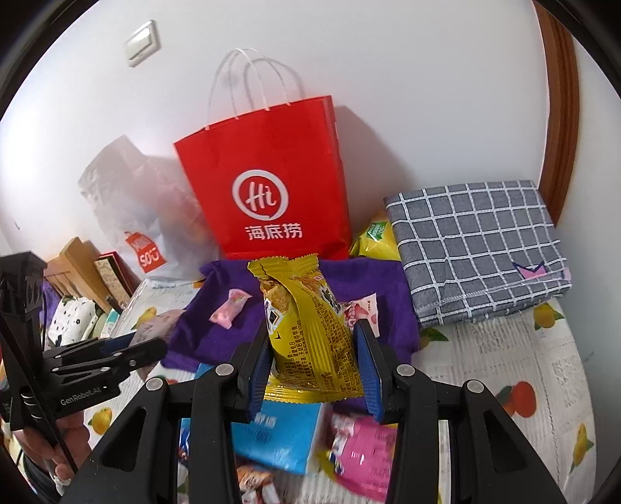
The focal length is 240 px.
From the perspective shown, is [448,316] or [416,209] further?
[416,209]

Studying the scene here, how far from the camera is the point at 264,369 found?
88mm

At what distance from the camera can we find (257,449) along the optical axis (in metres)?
0.17

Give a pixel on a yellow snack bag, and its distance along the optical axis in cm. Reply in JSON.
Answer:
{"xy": [311, 333], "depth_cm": 10.0}

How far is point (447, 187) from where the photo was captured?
13.89 inches

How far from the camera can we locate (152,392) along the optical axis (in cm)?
5.7

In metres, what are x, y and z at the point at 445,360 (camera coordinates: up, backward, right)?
(-0.120, -0.250, 0.162)

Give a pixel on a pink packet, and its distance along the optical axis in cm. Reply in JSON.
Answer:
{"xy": [361, 454], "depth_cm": 14.9}

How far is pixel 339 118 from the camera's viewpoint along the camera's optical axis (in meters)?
0.34

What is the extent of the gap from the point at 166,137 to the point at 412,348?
0.56m

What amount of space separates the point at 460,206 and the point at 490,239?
0.250 feet

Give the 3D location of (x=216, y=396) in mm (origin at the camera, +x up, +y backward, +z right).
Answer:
(-41, -61, -31)

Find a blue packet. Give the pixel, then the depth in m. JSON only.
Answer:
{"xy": [280, 434], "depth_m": 0.175}

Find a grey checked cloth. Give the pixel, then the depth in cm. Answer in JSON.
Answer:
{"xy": [477, 248], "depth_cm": 31.7}

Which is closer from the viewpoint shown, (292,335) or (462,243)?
(292,335)

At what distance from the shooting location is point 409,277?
0.31 m

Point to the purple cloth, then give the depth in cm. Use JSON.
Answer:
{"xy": [373, 279], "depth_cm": 35.1}

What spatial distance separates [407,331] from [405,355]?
31 millimetres

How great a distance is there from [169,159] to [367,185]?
41.0 centimetres

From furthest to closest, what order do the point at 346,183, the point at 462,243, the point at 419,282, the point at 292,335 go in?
the point at 346,183
the point at 462,243
the point at 419,282
the point at 292,335

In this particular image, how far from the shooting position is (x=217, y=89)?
306 millimetres

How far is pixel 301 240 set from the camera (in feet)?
1.21
